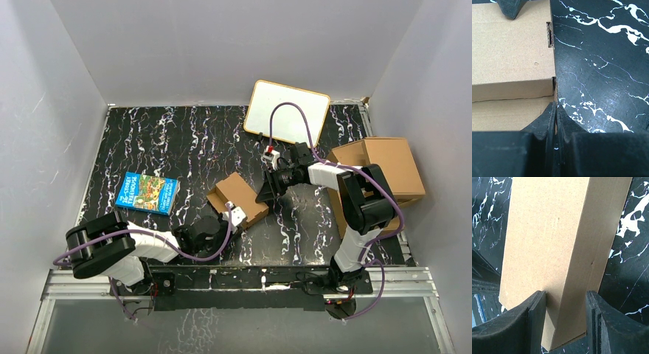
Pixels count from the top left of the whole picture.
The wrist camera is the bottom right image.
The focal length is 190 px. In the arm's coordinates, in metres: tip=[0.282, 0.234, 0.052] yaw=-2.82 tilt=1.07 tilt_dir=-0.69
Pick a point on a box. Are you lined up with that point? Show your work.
Box: at (561, 219)
Going straight down, the gripper lands at: (565, 293)
Gap right in the picture ≈ 0.011 m (measured parallel to the ground, though from here the point appears left of the landing spot)
Gap up in the picture ≈ 0.054 m
Picture right, in the arm's axes = (cos(yaw), sin(yaw)) = (cos(-2.82), sin(-2.82)) = (-0.949, -0.316)
Picture up, in the arm's axes = (-sin(yaw), cos(yaw)) = (0.316, -0.949)
Move = gap right × picture right + gap up × picture up = 0.011 × (-0.949, -0.316) + 0.054 × (0.316, -0.949) = (0.007, -0.055) m
Goal = tip + move = (0.282, 0.234) + (0.007, -0.055) = (0.289, 0.179) m
Distance to move = √(0.007² + (-0.055)²) = 0.055 m
Lined up (within 0.02 m)? 0.055 ≥ 0.02, so no
